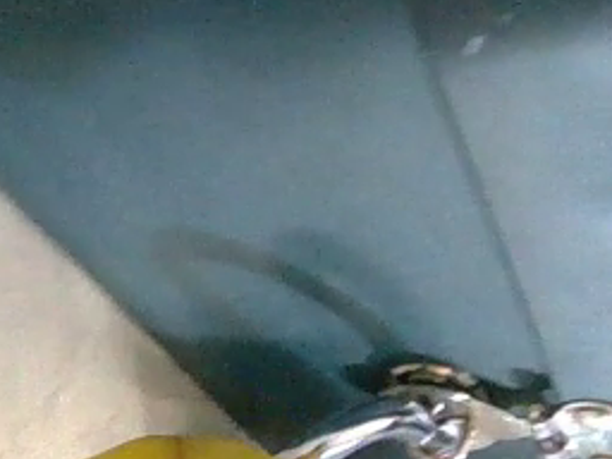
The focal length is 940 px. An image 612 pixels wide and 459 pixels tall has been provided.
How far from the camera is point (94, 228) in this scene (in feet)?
0.375

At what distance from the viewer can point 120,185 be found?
10.2 centimetres

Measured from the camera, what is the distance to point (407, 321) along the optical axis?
0.113 m

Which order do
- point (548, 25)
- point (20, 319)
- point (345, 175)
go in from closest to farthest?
point (548, 25) < point (345, 175) < point (20, 319)

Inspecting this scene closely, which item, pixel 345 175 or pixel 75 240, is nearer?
pixel 345 175

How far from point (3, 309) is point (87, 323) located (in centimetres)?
1.8

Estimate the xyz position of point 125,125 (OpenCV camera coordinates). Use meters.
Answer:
(-0.018, -0.010, 0.090)

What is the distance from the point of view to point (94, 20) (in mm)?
80

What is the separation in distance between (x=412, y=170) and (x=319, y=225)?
0.053ft

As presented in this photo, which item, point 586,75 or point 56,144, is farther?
point 56,144

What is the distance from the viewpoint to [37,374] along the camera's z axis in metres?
0.120

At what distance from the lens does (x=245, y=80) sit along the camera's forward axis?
0.080 m

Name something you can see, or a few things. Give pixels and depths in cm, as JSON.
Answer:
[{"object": "small metal link", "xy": [546, 429], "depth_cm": 12.4}, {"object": "thin silver key", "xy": [359, 438], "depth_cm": 12.5}]

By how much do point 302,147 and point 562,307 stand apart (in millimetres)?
33

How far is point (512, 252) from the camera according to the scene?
0.093 meters

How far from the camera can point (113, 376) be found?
0.136 metres

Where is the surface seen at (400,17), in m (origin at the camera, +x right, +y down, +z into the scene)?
(0.007, -0.016, 0.071)
